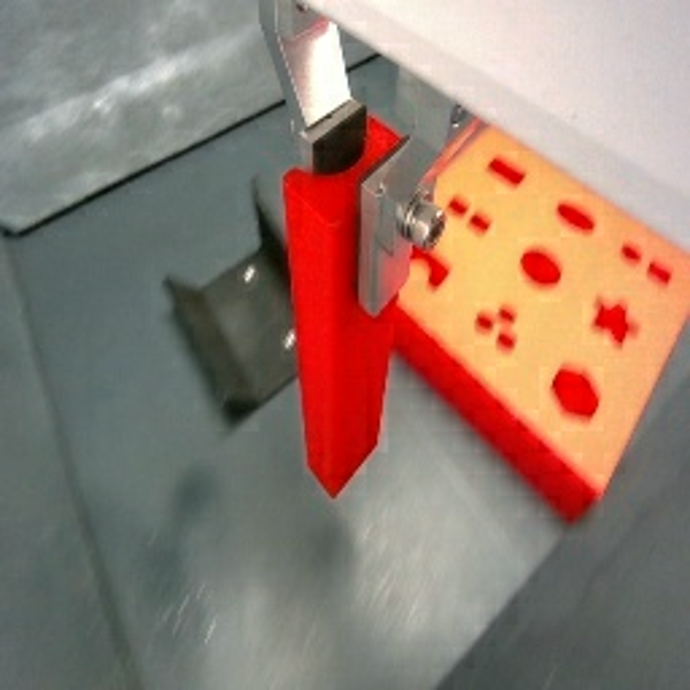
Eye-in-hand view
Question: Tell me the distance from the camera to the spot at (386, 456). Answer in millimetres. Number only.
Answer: 345

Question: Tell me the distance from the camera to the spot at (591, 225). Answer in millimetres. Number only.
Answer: 392

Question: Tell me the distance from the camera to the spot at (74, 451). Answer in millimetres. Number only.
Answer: 348

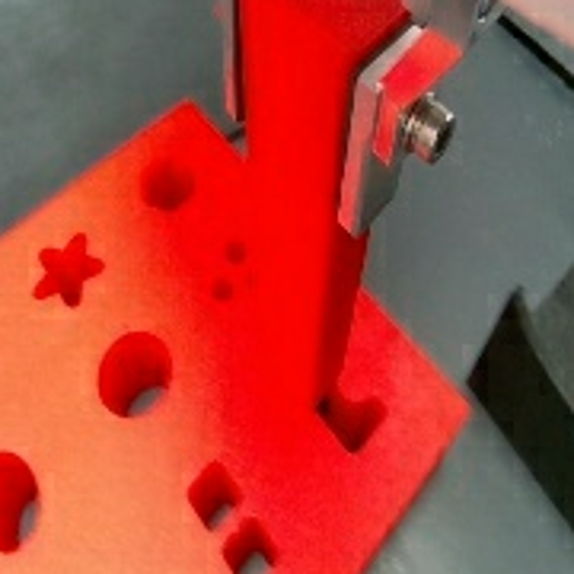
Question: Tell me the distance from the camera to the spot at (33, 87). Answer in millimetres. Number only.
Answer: 320

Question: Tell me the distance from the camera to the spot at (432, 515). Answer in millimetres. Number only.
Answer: 275

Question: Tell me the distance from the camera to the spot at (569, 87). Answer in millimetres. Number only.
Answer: 421

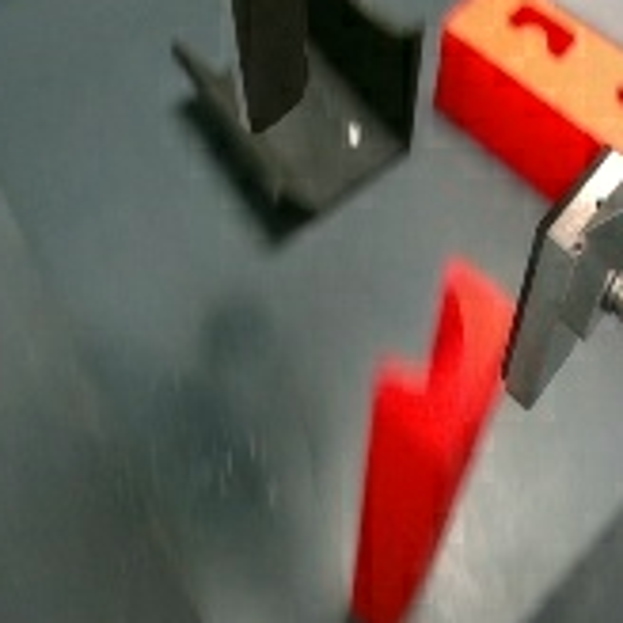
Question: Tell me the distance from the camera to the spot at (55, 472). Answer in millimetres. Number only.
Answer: 261

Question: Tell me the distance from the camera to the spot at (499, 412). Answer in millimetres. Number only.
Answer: 307

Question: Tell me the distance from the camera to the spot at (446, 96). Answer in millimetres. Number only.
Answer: 400

